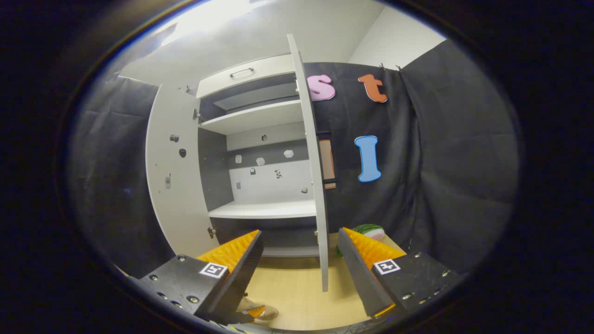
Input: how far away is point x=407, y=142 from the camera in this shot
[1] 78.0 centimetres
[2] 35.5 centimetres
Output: [1] 78.0 centimetres
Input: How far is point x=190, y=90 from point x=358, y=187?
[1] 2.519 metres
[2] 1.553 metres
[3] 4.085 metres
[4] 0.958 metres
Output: [2] 1.553 metres
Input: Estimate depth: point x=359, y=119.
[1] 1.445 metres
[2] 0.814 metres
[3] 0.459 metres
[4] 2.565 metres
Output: [2] 0.814 metres
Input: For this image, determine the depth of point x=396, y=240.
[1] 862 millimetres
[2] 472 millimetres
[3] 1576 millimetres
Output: [1] 862 millimetres
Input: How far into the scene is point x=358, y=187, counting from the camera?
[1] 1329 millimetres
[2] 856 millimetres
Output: [2] 856 millimetres
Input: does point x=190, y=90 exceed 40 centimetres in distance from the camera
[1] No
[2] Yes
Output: [2] Yes
